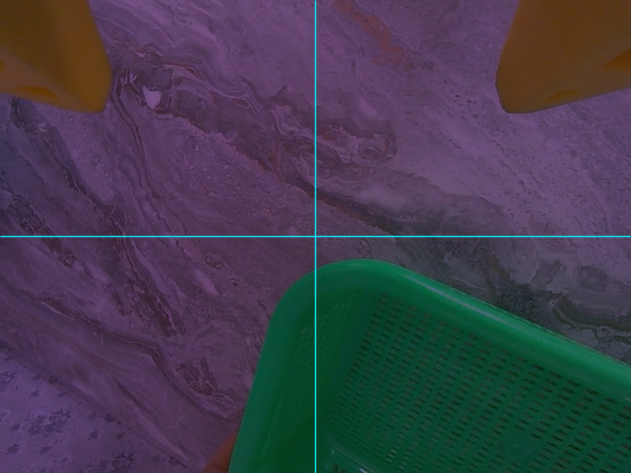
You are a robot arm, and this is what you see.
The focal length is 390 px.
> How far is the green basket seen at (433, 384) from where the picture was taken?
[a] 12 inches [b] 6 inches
[a] 12 inches
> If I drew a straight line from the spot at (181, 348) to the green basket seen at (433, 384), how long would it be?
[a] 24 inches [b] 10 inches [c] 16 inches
[b] 10 inches
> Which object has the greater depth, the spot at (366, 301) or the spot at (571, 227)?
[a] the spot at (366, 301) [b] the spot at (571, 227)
[a] the spot at (366, 301)
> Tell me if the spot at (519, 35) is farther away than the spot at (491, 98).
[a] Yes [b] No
[b] No
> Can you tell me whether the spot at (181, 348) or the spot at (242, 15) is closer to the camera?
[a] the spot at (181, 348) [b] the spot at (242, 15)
[b] the spot at (242, 15)
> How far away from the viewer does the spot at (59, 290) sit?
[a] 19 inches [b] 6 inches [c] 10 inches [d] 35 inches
[a] 19 inches
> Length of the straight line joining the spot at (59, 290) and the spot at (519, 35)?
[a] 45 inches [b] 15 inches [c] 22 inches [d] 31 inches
[c] 22 inches
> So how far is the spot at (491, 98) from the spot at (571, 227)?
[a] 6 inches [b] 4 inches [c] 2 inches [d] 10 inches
[b] 4 inches
